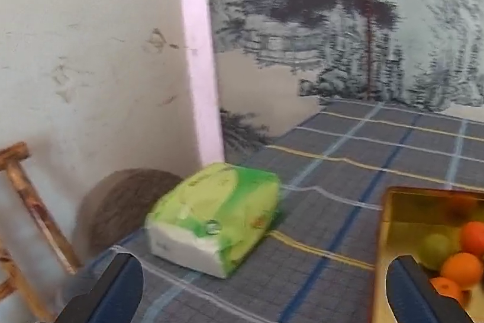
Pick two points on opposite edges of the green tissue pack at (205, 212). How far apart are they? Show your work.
Physical span ≈ 11.8 cm
Edge pixels: (161, 197), (267, 233)
Span in pixels = √((267 − 161)² + (233 − 197)²) = 112 px
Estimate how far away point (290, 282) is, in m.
0.333
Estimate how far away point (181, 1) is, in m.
1.066
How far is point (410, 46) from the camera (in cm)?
83.6
